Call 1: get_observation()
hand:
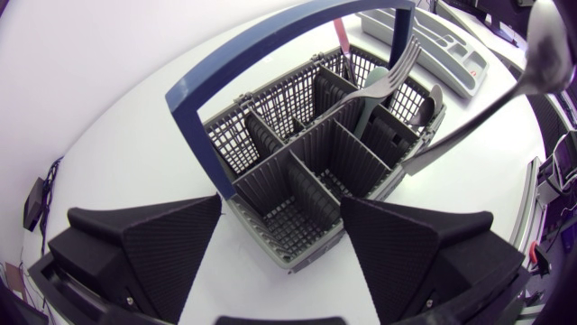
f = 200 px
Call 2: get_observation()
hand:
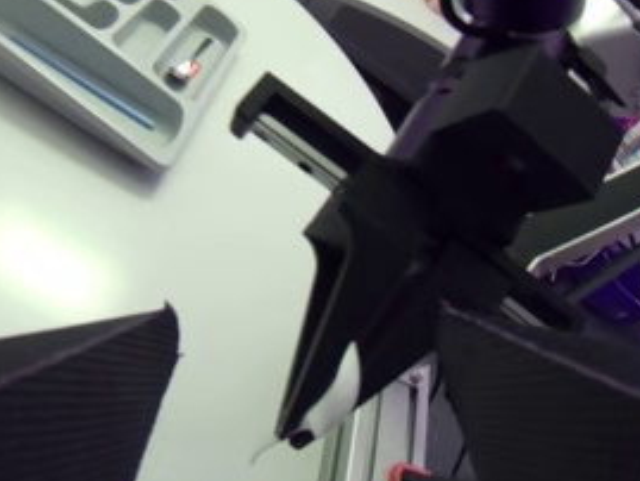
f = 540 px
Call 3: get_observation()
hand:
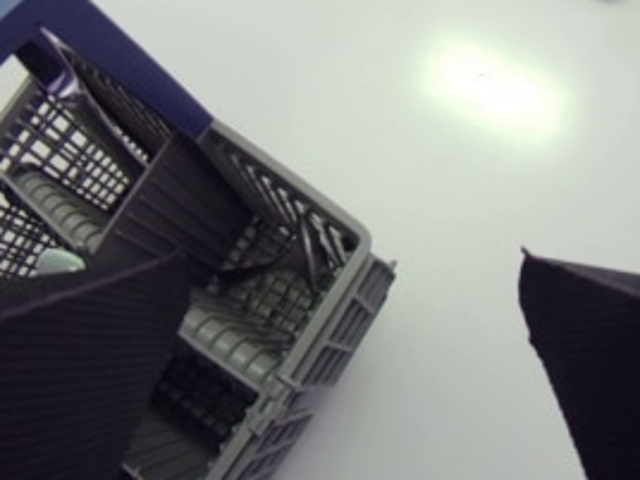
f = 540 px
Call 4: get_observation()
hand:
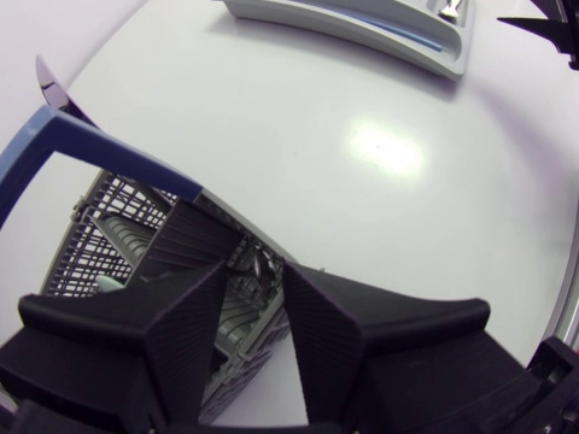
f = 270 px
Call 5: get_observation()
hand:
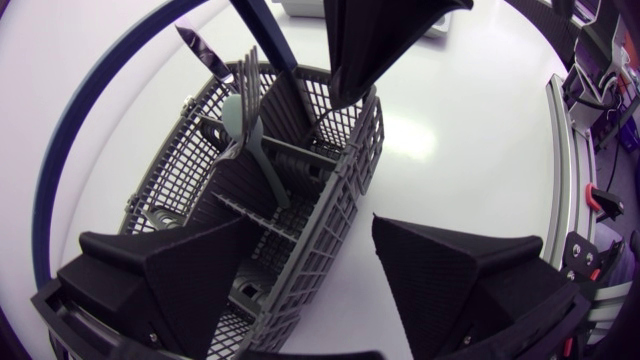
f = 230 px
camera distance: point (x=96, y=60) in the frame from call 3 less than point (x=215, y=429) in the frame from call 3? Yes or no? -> yes
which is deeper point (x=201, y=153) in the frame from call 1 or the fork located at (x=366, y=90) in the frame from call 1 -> the fork located at (x=366, y=90) in the frame from call 1
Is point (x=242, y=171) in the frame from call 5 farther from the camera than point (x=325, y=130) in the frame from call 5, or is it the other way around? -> point (x=325, y=130) in the frame from call 5
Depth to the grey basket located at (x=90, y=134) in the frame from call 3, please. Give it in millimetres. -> about 214 mm
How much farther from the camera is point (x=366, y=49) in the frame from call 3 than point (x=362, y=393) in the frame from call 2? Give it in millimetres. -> 122 mm
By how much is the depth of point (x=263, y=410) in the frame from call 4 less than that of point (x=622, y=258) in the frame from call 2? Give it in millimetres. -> 1543 mm
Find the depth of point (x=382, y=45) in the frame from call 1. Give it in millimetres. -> about 422 mm
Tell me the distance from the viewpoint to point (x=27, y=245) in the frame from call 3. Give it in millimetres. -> about 237 mm
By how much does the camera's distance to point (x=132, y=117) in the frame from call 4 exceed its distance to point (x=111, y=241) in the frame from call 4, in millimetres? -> about 163 mm
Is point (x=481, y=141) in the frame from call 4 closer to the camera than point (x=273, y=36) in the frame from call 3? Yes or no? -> yes
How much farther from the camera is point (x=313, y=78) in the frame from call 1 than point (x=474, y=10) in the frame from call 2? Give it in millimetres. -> 55 mm
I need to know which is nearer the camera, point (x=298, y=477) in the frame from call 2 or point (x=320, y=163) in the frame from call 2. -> point (x=320, y=163) in the frame from call 2
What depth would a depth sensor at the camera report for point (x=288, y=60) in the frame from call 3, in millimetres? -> about 307 mm
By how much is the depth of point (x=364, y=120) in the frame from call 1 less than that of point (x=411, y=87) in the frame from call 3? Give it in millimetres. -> 92 mm
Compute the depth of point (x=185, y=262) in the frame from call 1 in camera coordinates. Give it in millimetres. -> about 62 mm
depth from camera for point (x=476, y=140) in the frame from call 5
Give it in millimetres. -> about 222 mm
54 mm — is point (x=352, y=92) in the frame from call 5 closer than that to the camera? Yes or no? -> no
